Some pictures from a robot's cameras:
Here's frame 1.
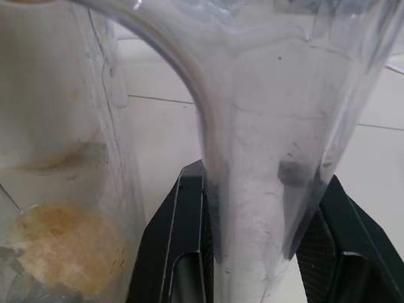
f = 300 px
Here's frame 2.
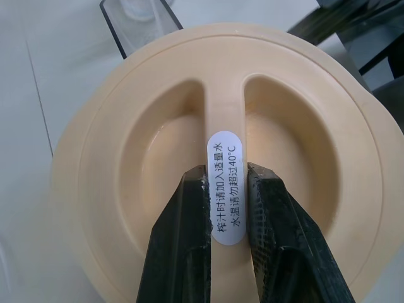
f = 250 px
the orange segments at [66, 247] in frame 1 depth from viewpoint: 12 cm
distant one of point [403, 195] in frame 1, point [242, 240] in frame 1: point [403, 195] in frame 1
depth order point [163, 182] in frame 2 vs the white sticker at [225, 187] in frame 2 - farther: point [163, 182] in frame 2
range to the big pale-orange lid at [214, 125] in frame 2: 10 cm
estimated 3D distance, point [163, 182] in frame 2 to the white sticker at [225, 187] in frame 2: 3 cm
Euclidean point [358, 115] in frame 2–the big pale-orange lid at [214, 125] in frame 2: 6 cm
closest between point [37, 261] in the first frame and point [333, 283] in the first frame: point [333, 283] in the first frame
